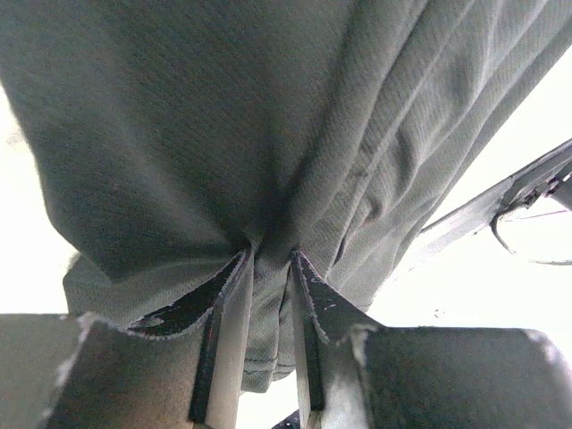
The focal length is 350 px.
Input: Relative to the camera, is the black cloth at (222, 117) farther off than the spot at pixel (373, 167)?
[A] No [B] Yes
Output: A
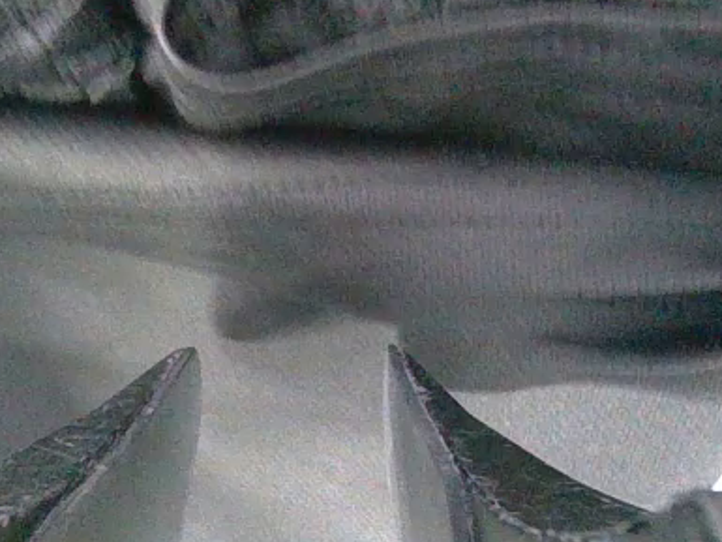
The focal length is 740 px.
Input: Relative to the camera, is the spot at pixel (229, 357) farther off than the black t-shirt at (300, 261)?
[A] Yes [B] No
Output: A
